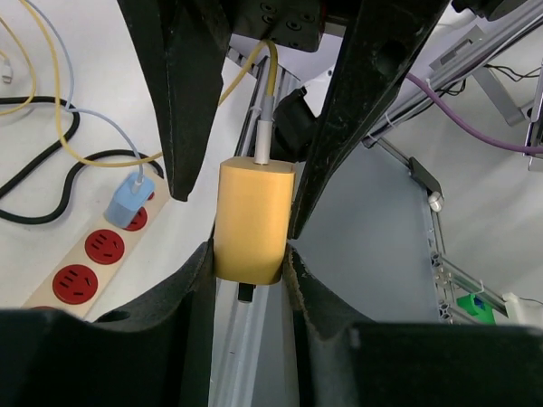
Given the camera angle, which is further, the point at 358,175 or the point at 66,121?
the point at 358,175

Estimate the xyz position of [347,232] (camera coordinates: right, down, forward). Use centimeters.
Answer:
(13.8, 5.4, 64.8)

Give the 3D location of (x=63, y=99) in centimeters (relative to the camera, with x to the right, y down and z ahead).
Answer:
(-24.4, -12.2, 41.1)

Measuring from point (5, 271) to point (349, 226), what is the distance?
1.714ft

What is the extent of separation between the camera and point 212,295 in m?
0.105

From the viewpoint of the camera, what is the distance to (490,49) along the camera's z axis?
65.1 cm

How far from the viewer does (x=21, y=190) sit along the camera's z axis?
0.346 metres

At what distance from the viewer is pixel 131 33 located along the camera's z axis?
0.108 meters

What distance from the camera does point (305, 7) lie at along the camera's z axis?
0.412ft

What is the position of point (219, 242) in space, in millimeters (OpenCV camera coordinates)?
(-19, 14, 128)

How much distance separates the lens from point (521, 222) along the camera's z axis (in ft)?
3.857

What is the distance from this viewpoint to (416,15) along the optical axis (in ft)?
0.271

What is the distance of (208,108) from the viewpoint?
5.76 inches

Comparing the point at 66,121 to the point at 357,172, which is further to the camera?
the point at 357,172

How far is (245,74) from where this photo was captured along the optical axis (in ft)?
2.245

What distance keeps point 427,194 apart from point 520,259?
0.687 metres

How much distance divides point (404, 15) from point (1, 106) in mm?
434

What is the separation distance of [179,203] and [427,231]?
2.101 ft

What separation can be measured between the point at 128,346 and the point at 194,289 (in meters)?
0.048

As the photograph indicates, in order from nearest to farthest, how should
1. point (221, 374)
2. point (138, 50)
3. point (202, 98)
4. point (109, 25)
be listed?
point (138, 50) < point (202, 98) < point (221, 374) < point (109, 25)

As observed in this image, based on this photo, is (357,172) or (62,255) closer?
(62,255)

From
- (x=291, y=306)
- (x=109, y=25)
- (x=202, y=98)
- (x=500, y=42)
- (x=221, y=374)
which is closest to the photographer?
(x=291, y=306)

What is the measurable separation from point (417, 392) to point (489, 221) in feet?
4.494
